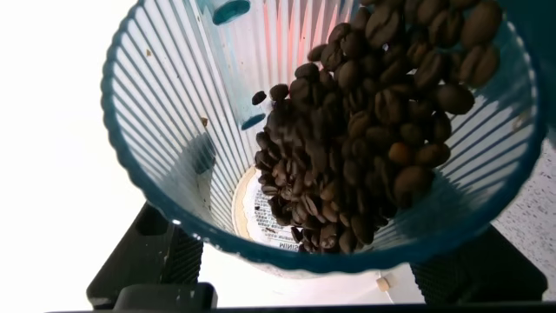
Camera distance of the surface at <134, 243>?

around 7.8 centimetres

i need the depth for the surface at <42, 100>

around 36.7 centimetres

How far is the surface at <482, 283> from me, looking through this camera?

around 6.8 centimetres

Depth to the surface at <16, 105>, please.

around 36.5 centimetres

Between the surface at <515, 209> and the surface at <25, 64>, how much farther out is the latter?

around 11.9 centimetres

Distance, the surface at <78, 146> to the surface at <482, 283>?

around 46.4 centimetres

